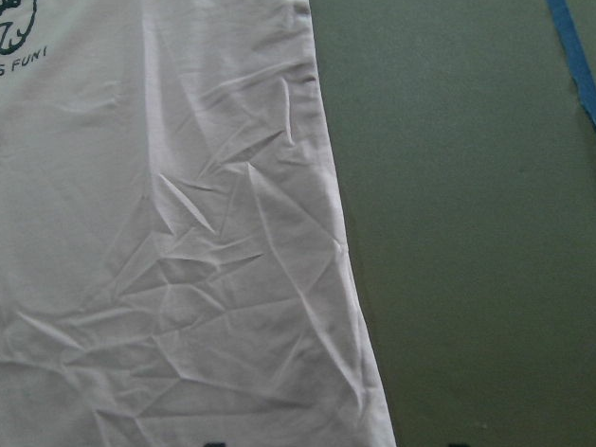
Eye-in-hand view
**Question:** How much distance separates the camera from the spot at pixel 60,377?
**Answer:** I'd estimate 0.248 m.

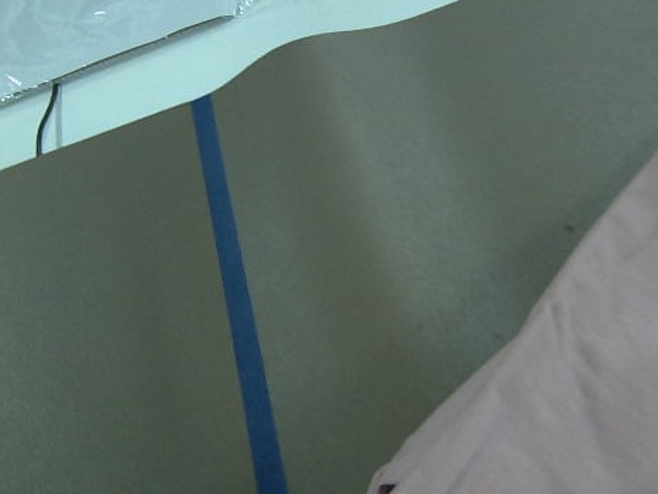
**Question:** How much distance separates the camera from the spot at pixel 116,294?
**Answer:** I'd estimate 0.262 m.

